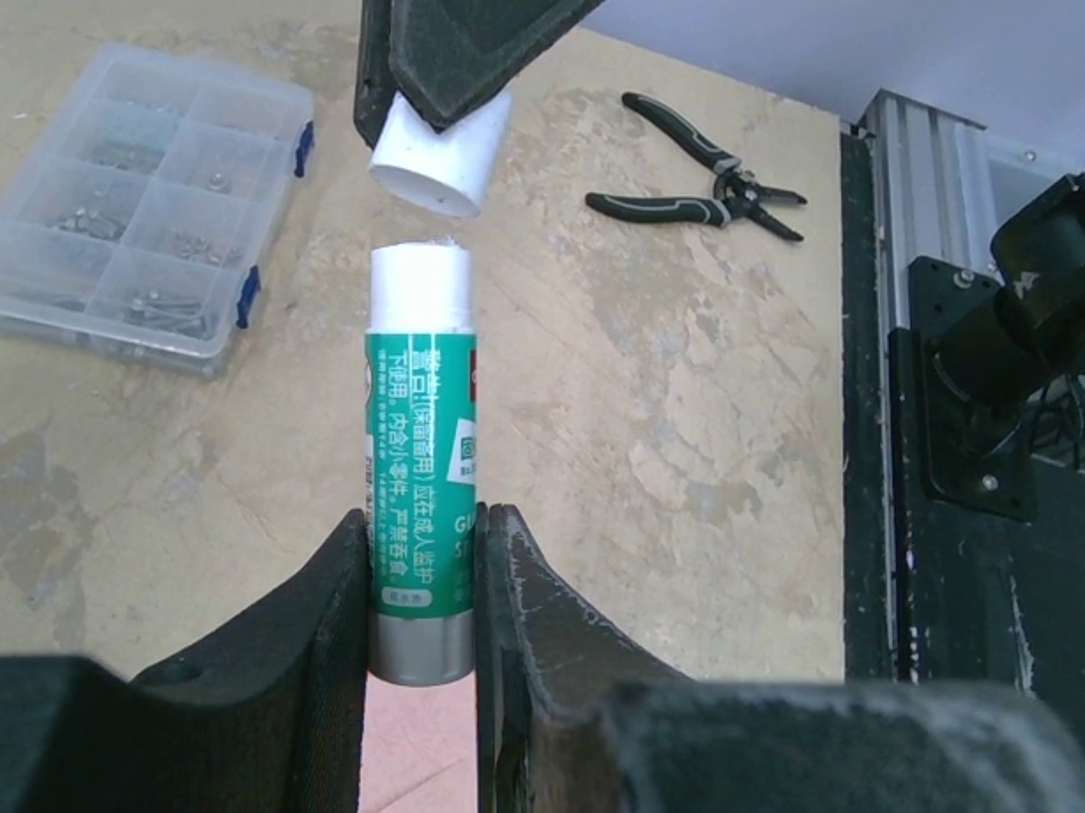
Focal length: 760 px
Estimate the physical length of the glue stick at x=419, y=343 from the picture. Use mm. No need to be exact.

73

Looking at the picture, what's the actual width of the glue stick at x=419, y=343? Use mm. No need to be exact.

18

